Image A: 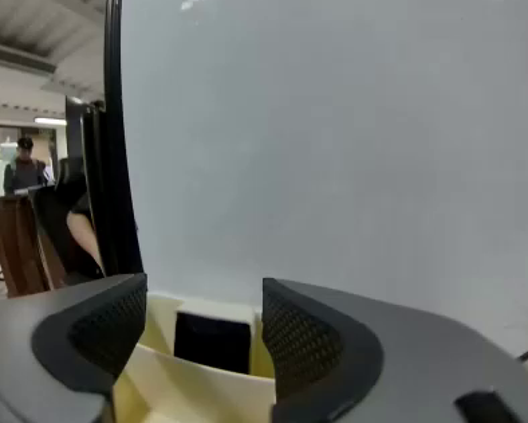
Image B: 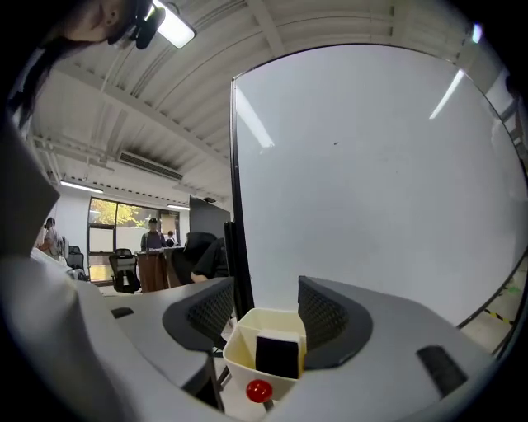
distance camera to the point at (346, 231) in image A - 13.3 centimetres.
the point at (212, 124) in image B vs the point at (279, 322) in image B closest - The point at (279, 322) in image B.
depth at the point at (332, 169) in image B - 18.9 centimetres.
